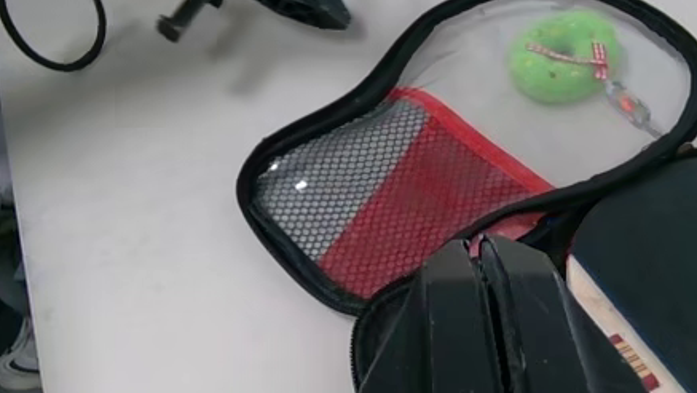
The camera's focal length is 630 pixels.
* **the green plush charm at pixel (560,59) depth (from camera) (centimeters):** 37.7
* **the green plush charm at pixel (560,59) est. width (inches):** 2.8
